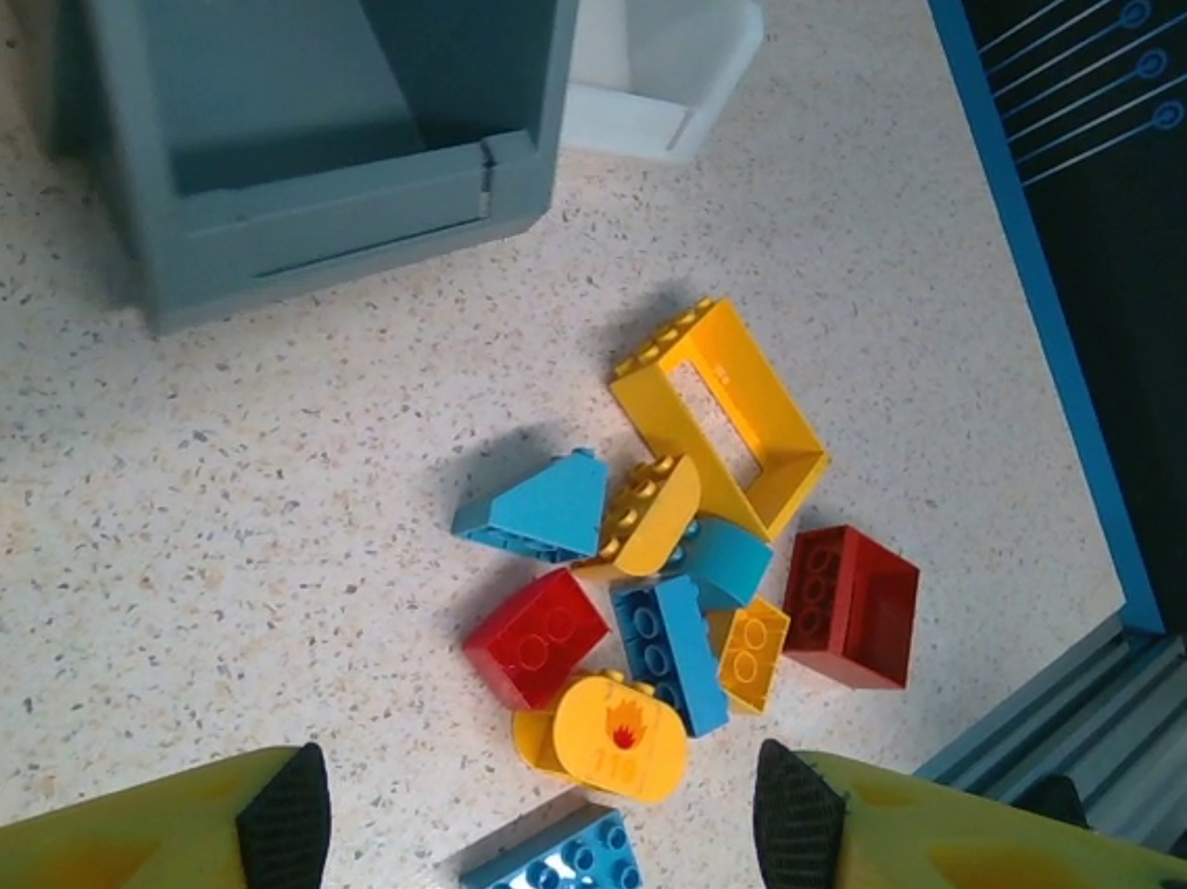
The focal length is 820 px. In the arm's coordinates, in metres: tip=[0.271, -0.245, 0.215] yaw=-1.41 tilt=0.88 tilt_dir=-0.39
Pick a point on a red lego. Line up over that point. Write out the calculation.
Red lego: at (524, 650)
Where the gripper would land: (207, 723)
Offset right in the image ≈ 0.105 m
Offset up in the image ≈ 0.027 m
Image right, in the arm's axes = (cos(yaw), sin(yaw)) = (cos(-1.41), sin(-1.41)) = (0.160, -0.987)
Image up, in the arm's axes = (-sin(yaw), cos(yaw)) = (0.987, 0.160)
Move = offset right * image right + offset up * image up = 0.105 * (0.160, -0.987) + 0.027 * (0.987, 0.160) = (0.043, -0.099) m
Goal = tip + move = (0.271, -0.245) + (0.043, -0.099) = (0.314, -0.344) m
Distance to move = sqrt(0.043^2 + (-0.099)^2) = 0.108 m
Lined up before the move (within 0.02 m)? 0.108 >= 0.02, so no
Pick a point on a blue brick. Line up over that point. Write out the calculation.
Blue brick: at (547, 887)
Where the gripper would land: (207, 723)
Offset right in the image ≈ 0.116 m
Offset up in the image ≈ -0.056 m
Image right, in the arm's axes = (cos(yaw), sin(yaw)) = (cos(-1.41), sin(-1.41)) = (0.160, -0.987)
Image up, in the arm's axes = (-sin(yaw), cos(yaw)) = (0.987, 0.160)
Move = offset right * image right + offset up * image up = 0.116 * (0.160, -0.987) + (-0.056) * (0.987, 0.160) = (-0.037, -0.123) m
Goal = tip + move = (0.271, -0.245) + (-0.037, -0.123) = (0.234, -0.368) m
Distance to move = sqrt((-0.037)^2 + (-0.123)^2) = 0.128 m
Lined up before the move (within 0.02 m)? 0.128 >= 0.02, so no
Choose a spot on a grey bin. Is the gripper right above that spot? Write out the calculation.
Grey bin: at (284, 142)
Where the gripper would land: (207, 723)
Offset right in the image ≈ 0.004 m
Offset up in the image ≈ 0.212 m
Image right, in the arm's axes = (cos(yaw), sin(yaw)) = (cos(-1.41), sin(-1.41)) = (0.160, -0.987)
Image up, in the arm's axes = (-sin(yaw), cos(yaw)) = (0.987, 0.160)
Move = offset right * image right + offset up * image up = 0.004 * (0.160, -0.987) + 0.212 * (0.987, 0.160) = (0.210, 0.030) m
Goal = tip + move = (0.271, -0.245) + (0.210, 0.030) = (0.481, -0.215) m
Distance to move = sqrt(0.210^2 + 0.030^2) = 0.212 m
Lined up (within 0.02 m)? 0.212 >= 0.02, so no
